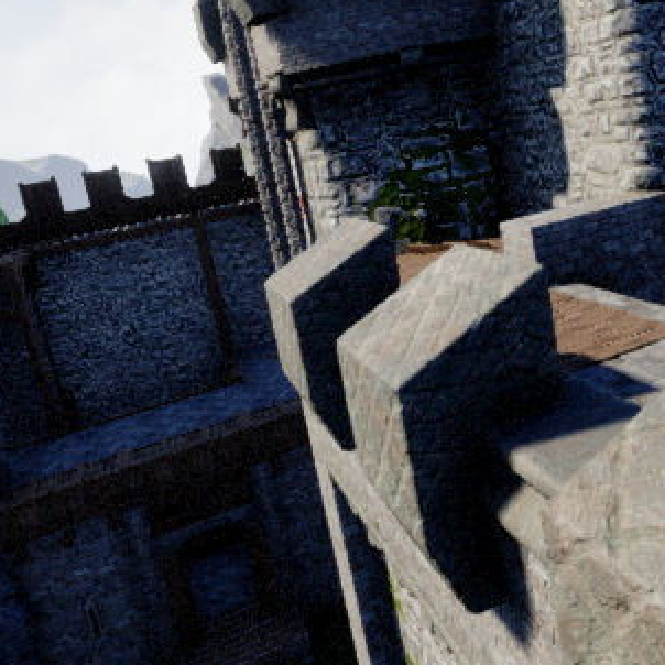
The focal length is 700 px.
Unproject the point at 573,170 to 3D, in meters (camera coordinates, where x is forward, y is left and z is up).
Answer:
(13.47, -4.91, 3.30)

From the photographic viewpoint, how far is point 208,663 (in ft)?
61.6

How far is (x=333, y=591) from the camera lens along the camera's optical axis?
68.0ft

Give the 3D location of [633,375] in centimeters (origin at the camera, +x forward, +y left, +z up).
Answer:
(745, -329, -44)

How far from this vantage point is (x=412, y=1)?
46.0 feet

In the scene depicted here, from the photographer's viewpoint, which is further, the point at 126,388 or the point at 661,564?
the point at 126,388

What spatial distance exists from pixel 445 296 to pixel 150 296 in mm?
20391

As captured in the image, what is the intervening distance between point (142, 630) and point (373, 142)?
13379 millimetres

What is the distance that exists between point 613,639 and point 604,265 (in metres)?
9.76

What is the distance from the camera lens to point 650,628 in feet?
7.88

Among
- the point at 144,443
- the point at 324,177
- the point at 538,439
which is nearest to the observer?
the point at 538,439

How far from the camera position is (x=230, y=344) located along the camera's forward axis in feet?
83.4

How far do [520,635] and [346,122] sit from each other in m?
13.0

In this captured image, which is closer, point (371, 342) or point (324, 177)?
point (371, 342)

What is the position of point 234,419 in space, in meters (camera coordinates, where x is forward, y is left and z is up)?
(19.64, 2.45, -2.15)

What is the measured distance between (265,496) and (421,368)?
605 inches

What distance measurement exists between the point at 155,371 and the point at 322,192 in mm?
10706

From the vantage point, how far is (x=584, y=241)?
11.2 meters

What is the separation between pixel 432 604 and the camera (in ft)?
23.4

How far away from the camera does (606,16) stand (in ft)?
36.7

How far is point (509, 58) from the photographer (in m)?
14.4

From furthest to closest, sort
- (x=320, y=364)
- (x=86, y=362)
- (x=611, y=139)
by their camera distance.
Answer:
(x=86, y=362)
(x=611, y=139)
(x=320, y=364)

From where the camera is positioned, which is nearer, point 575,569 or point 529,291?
point 575,569
